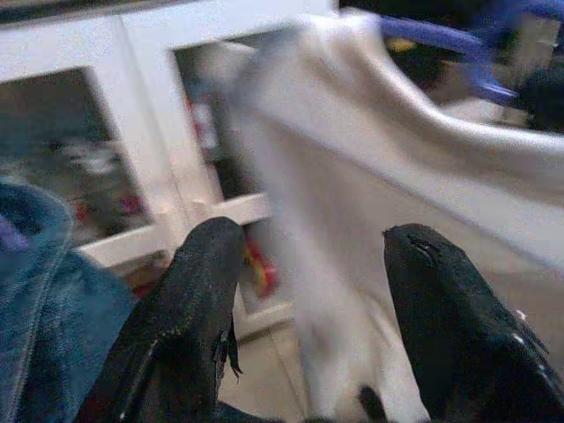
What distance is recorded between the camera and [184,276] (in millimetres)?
71

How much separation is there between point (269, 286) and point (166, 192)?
373 mm

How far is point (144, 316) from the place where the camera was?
0.063 meters

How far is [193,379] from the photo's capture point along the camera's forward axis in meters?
0.064

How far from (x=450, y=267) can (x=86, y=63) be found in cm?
59.7

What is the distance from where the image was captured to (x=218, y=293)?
0.251 feet

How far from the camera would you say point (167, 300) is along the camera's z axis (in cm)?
6.5

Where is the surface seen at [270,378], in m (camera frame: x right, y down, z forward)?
(-0.033, 0.406, 0.900)

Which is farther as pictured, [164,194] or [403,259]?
[164,194]

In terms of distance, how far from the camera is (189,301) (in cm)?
6.5

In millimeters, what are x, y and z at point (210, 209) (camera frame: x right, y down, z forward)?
(-151, -17, 728)

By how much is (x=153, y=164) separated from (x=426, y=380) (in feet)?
2.073

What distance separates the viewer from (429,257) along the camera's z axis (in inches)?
2.97

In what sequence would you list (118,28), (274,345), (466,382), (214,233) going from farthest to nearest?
(274,345) → (118,28) → (214,233) → (466,382)

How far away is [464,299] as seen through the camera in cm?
6.5

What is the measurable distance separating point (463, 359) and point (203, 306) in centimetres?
4.8

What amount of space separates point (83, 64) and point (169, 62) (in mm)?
123

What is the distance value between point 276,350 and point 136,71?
2.422ft

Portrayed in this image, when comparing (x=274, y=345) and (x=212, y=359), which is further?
(x=274, y=345)

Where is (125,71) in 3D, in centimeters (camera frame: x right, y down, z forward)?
(-24.3, -22.5, 54.1)

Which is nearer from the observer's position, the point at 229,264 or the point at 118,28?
the point at 229,264

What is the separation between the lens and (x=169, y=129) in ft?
2.017

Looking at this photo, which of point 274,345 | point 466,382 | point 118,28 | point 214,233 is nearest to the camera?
point 466,382
